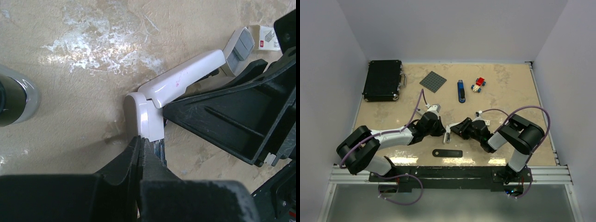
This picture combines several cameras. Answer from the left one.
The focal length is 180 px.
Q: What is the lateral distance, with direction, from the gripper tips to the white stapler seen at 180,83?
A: right: 3.5 centimeters
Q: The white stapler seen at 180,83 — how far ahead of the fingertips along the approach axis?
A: approx. 4.7 centimeters
